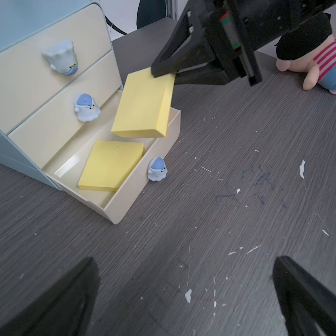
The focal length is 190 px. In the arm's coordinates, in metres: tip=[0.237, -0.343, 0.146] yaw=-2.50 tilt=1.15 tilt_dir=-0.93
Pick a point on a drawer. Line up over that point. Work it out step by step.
Drawer: pixel (30, 87)
Spot straight below the gripper: (179, 296)
Gap right in the image ≈ -0.147 m
Gap up in the image ≈ 0.147 m
Image right, in the arm's axes = (cos(yaw), sin(yaw)) = (cos(-2.50), sin(-2.50)) = (-0.801, -0.598)
Image up, in the arm's axes = (-sin(yaw), cos(yaw)) = (0.598, -0.801)
Move = gap right × image right + gap up × image up = -0.147 × (-0.801, -0.598) + 0.147 × (0.598, -0.801) = (0.206, -0.030) m
Target = tip + move = (0.237, -0.343) + (0.206, -0.030) = (0.443, -0.373) m
Distance to move = √(0.206² + (-0.030)²) = 0.208 m
Lined up already (within 0.02 m)? 0.208 ≥ 0.02, so no
